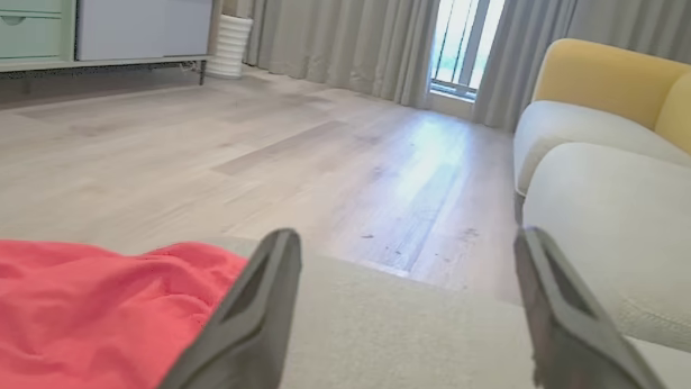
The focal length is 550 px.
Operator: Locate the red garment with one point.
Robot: (66, 346)
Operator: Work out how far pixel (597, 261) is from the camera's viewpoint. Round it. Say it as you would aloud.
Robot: seventy-two centimetres
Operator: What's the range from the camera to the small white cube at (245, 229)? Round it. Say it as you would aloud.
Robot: not found
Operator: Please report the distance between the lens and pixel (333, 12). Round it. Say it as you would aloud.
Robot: three hundred seventy-seven centimetres
